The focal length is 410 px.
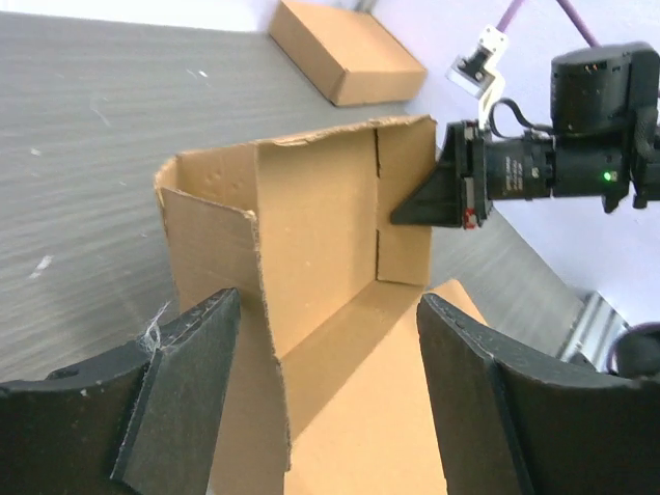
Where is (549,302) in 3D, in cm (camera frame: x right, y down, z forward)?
(34.9, 8.8, 64.3)

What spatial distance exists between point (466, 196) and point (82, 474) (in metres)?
0.365

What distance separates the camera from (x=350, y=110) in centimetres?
69.8

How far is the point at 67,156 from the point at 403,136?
12.59 inches

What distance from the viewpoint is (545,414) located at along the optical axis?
6.0 centimetres

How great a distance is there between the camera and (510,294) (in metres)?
0.600

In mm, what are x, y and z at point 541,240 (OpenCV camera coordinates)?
(402, -14, 769)

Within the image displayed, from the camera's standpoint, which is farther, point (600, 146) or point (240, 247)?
point (600, 146)

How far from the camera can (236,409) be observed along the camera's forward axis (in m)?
0.190

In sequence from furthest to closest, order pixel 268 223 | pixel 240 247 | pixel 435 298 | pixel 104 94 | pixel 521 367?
pixel 104 94
pixel 268 223
pixel 240 247
pixel 435 298
pixel 521 367

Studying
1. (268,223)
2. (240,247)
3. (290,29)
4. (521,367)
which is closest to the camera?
(521,367)

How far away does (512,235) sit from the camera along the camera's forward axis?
0.715 meters

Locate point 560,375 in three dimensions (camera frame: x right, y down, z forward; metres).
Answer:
(0.042, 0.023, 0.073)

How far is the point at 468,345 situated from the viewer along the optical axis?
0.094 meters

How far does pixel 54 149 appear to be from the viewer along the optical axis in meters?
0.377

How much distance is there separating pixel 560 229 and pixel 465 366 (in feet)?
2.492

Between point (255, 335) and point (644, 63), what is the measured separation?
33.3 cm

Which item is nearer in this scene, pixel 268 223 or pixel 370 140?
pixel 268 223

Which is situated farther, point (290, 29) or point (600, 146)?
point (290, 29)

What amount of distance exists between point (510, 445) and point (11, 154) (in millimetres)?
436

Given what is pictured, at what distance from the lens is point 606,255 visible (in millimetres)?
709

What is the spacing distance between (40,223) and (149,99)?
216 mm

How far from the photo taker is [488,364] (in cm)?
8.3
